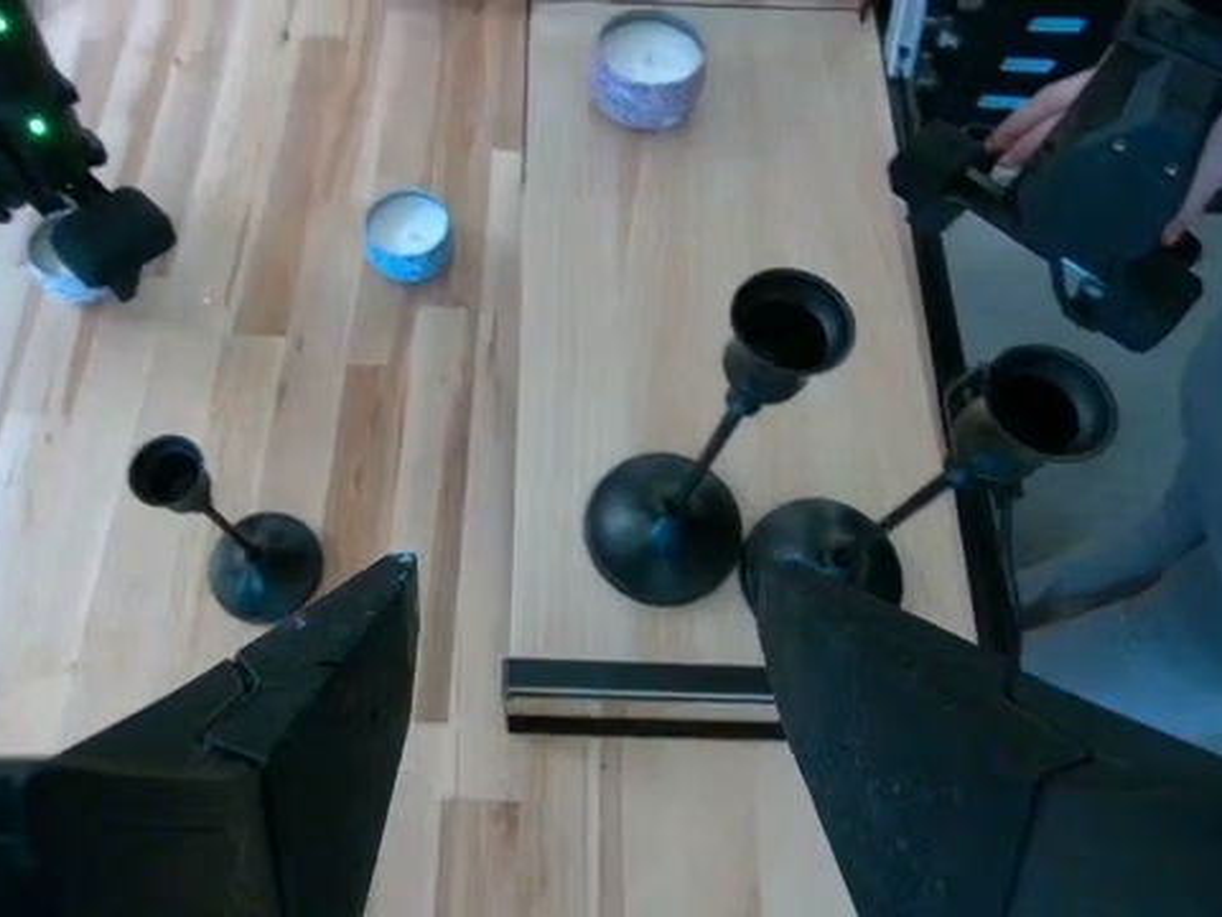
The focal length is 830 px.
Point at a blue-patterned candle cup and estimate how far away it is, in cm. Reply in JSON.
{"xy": [647, 67], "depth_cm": 43.7}
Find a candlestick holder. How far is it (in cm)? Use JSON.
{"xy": [268, 548], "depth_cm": 49.8}
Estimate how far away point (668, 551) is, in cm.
34.7
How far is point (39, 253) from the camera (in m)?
0.551
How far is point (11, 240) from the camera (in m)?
0.601
